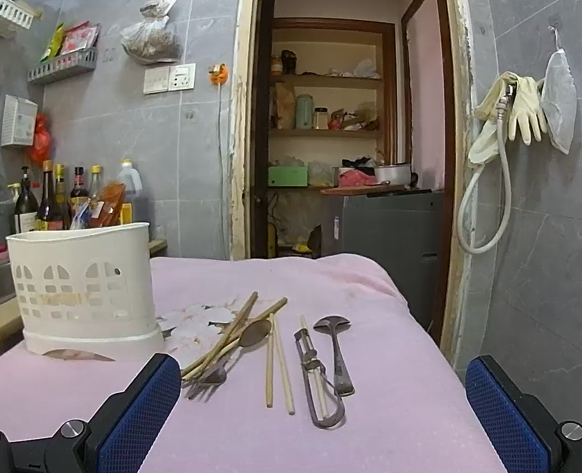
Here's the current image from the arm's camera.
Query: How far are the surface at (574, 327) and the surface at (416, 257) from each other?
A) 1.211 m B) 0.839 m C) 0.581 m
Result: B)
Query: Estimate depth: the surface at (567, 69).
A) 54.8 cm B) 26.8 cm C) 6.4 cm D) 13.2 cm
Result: A)
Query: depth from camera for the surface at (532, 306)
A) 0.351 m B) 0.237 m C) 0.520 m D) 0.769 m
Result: D)
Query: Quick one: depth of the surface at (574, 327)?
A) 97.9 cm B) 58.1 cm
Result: B)
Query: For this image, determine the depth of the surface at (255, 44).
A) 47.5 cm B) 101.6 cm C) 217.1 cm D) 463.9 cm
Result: B)
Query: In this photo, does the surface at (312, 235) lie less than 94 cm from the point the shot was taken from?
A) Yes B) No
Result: B)
